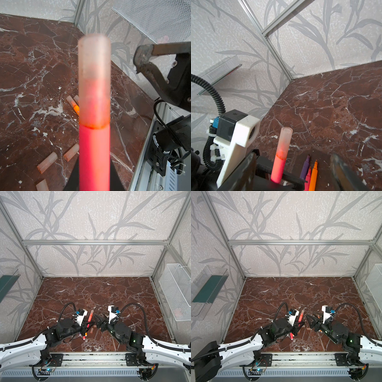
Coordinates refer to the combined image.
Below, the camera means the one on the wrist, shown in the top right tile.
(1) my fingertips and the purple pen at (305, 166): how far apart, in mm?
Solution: 284
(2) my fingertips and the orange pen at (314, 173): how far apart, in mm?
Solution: 266
